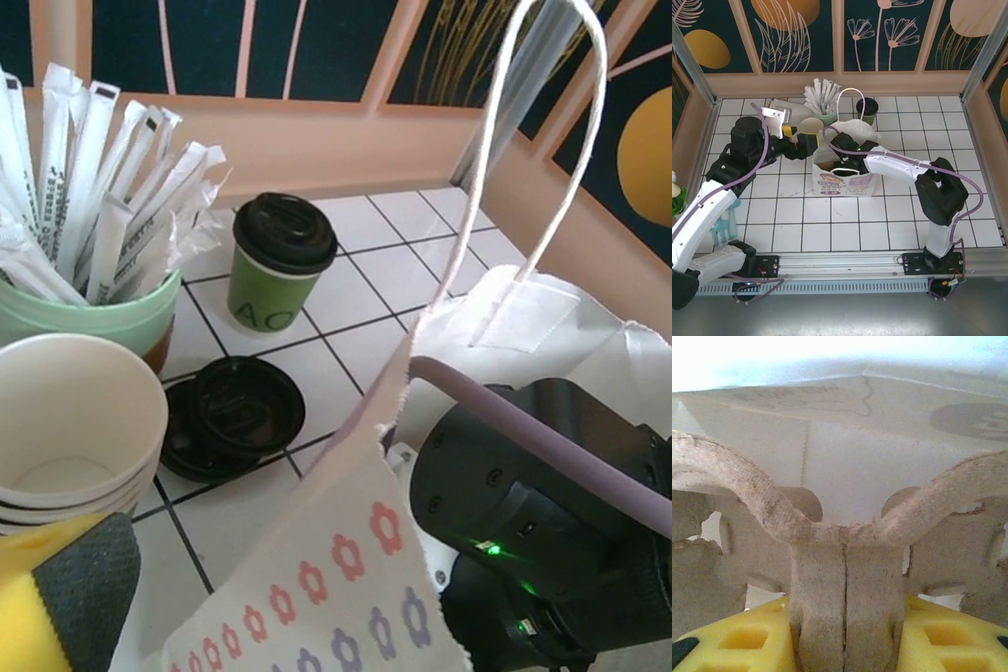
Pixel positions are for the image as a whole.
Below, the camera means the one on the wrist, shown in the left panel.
If the gripper were to line up with the straw holder @ 77,313, would it shift left or right?
Answer: Left
What distance along the pointing axis separates the jaws from the straw holder @ 77,313? Measure in cm.
Answer: 19.4 centimetres
